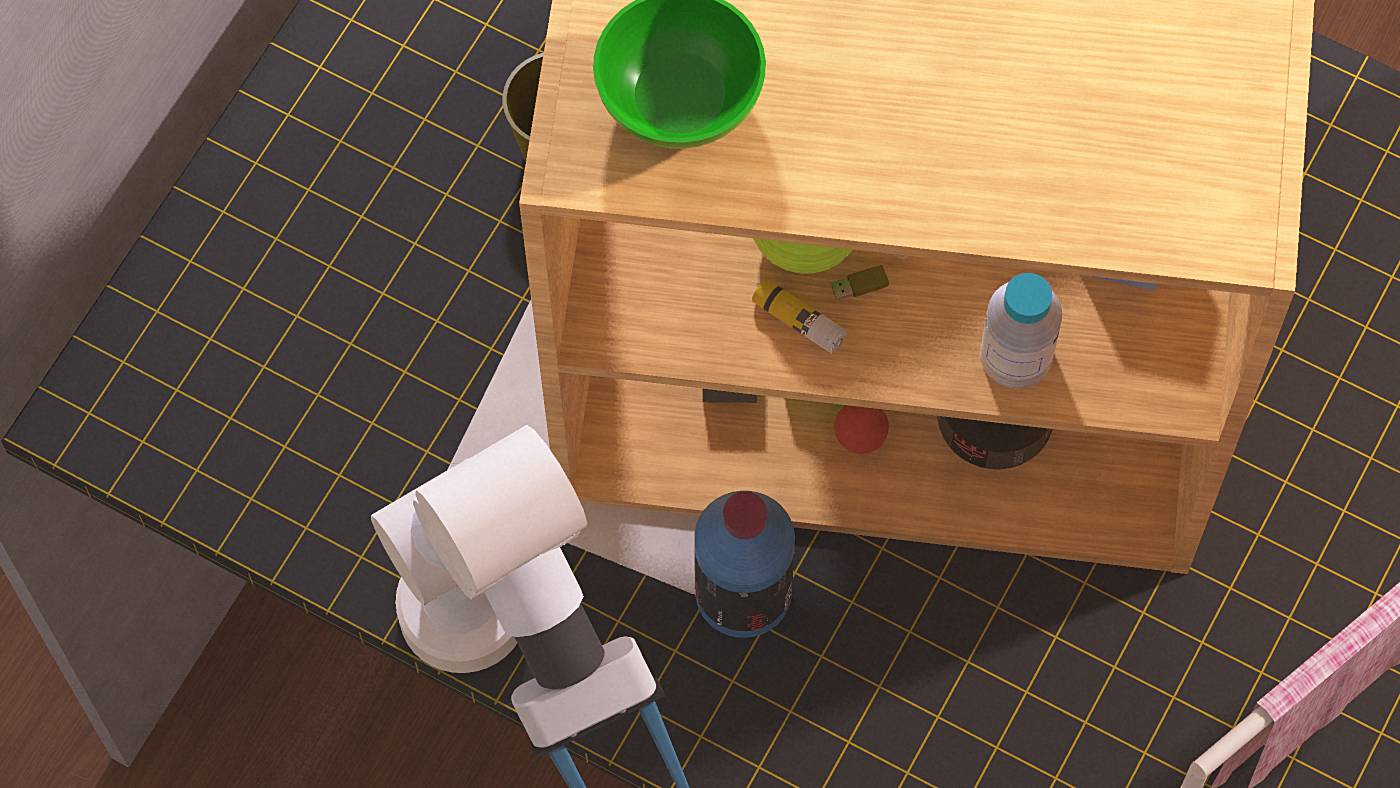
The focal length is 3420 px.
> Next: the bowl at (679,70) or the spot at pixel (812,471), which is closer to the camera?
The bowl at (679,70).
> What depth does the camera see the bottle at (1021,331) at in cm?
219 cm.
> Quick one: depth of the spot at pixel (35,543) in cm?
286 cm.
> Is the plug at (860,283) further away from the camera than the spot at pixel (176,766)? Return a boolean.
False
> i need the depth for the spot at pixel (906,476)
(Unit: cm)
250 cm.
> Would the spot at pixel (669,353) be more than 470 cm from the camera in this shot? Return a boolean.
False
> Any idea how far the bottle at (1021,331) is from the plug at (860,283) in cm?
14 cm.
